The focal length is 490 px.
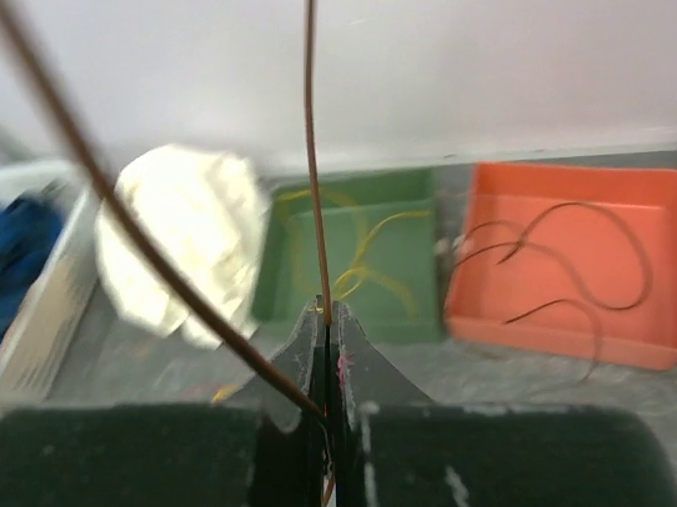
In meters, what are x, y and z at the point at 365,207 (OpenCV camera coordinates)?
(0.033, -0.057, 0.609)

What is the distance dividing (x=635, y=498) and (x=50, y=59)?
726 mm

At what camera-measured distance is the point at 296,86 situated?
1.903 feet

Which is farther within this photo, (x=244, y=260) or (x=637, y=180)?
(x=244, y=260)

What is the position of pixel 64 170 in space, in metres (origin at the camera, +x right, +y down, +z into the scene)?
(-0.385, -0.117, 0.676)

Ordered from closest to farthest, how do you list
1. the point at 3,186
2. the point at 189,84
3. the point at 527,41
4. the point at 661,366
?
the point at 661,366 → the point at 527,41 → the point at 189,84 → the point at 3,186

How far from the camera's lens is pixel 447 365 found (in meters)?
0.488

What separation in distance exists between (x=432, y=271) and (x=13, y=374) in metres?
0.476

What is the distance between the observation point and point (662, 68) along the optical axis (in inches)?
18.85

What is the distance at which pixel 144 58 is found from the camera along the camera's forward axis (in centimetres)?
57.4

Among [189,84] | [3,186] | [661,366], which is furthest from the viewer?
[3,186]

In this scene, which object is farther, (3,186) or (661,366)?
(3,186)

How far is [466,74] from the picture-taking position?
20.69 inches

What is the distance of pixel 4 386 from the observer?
529 mm

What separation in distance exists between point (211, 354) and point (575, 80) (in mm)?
502

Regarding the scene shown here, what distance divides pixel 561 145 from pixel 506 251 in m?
0.165

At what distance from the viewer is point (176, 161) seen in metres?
0.592

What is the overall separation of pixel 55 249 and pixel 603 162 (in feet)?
2.143

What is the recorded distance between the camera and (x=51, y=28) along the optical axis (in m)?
0.556

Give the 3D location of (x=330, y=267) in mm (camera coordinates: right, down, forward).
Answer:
(-10, 17, 581)

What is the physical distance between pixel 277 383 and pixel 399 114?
1.802 ft

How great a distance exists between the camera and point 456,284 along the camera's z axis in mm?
474
